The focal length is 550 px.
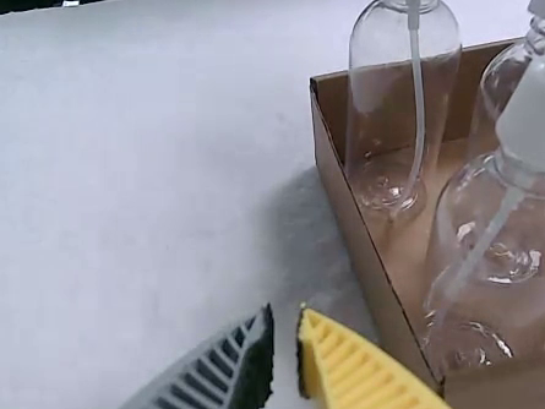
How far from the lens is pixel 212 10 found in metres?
0.429

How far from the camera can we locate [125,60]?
1.282 feet

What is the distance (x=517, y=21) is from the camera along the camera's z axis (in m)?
0.382

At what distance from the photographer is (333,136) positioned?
27.8 cm

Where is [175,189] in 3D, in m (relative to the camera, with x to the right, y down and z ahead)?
(-0.052, -0.008, 0.303)

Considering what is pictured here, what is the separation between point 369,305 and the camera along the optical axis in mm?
237

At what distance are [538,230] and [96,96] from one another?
0.296 metres

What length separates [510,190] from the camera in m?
0.142

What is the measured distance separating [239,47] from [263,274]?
0.196m

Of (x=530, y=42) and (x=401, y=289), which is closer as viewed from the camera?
(x=530, y=42)

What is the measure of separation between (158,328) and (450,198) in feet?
0.470

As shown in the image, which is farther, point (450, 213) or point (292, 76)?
point (292, 76)

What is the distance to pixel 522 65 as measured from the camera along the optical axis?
0.598 feet

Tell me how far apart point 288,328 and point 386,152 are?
0.092 metres

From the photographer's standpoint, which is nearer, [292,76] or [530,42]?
[530,42]

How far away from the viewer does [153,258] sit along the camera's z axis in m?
0.273

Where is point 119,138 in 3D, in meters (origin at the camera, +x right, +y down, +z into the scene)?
(-0.090, -0.039, 0.335)
